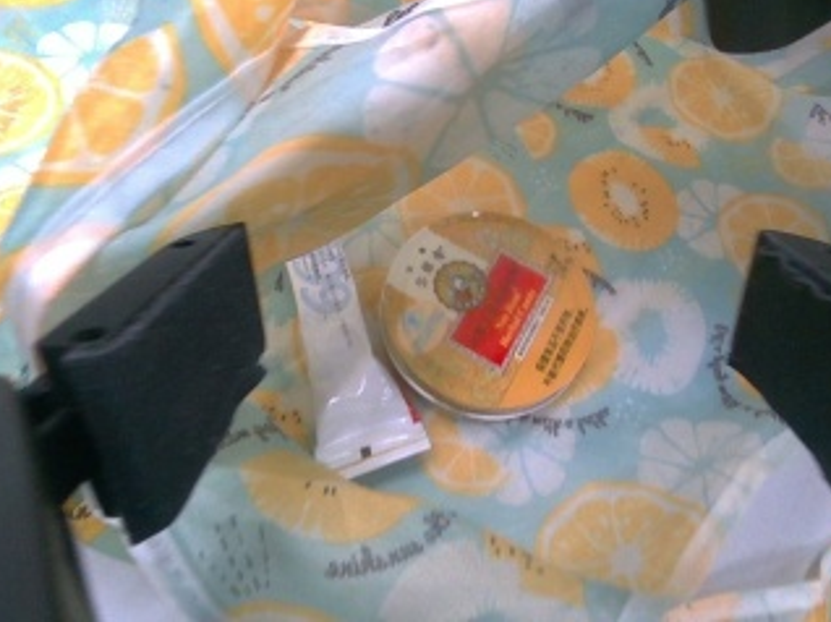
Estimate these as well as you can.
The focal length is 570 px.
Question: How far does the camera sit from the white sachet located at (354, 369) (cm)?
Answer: Its depth is about 17.9 cm.

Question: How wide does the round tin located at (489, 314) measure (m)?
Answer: Around 0.069 m across.

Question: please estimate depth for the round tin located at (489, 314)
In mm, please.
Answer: Roughly 182 mm.

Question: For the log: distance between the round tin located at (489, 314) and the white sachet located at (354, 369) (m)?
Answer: approx 0.046 m

